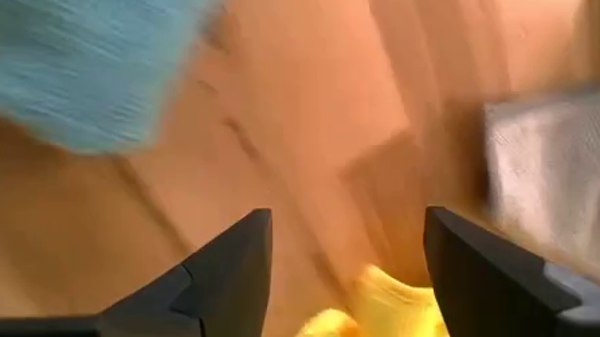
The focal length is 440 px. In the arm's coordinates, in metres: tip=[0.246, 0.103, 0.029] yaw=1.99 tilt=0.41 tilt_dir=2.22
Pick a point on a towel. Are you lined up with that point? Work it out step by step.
Towel: at (43, 3)
Where the gripper would land: (295, 176)
Error right in the picture ≈ -0.065 m
Error up in the picture ≈ 0.053 m
Picture right, in the arm's axes = (cos(yaw), sin(yaw)) = (cos(1.99), sin(1.99)) = (-0.407, 0.913)
Picture up, in the arm's axes = (-sin(yaw), cos(yaw)) = (-0.913, -0.407)
Move = error right × picture right + error up × picture up = -0.065 × (-0.407, 0.913) + 0.053 × (-0.913, -0.407) = (-0.022, -0.081) m
New position = tip + move = (0.246, 0.103) + (-0.022, -0.081) = (0.224, 0.022) m
Length of the move = √((-0.022)² + (-0.081)²) = 0.084 m
Lined up (within 0.02 m)? 0.084 ≥ 0.02, so no
